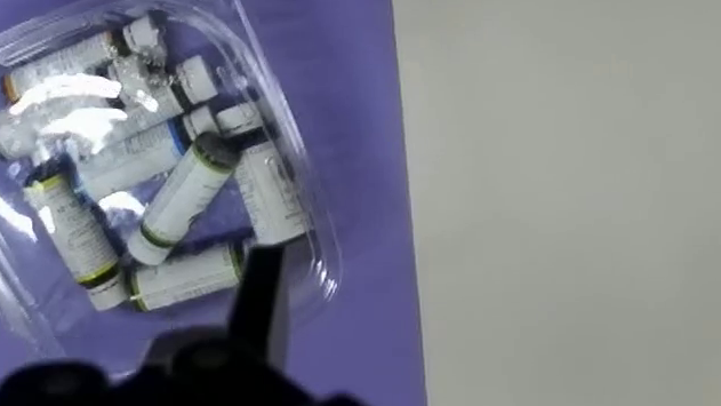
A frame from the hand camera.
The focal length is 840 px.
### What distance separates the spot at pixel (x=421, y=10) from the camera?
Its depth is about 43.7 centimeters.

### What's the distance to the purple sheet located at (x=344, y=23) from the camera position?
Its depth is about 43.3 centimeters.

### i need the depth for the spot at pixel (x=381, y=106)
The depth is 44.9 centimeters.

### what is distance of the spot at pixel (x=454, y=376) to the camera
About 50.6 centimeters from the camera.

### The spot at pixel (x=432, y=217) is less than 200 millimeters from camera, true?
no

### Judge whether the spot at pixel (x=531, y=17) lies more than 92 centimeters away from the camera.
no

